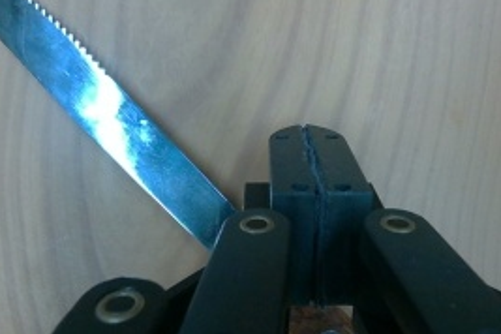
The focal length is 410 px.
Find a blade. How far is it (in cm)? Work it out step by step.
Position in the image: (59, 60)
Edges: (67, 109), (105, 73)
Size in the image = √((105 − 67)² + (109 − 73)²) = 52 px
Actual size ≈ 1.5 cm
Distance = focal length × actual size / size in the image = 410 × 1.5 / 52 = 11.8 cm
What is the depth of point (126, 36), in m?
0.112
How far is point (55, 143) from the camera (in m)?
0.113
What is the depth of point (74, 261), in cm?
11.5
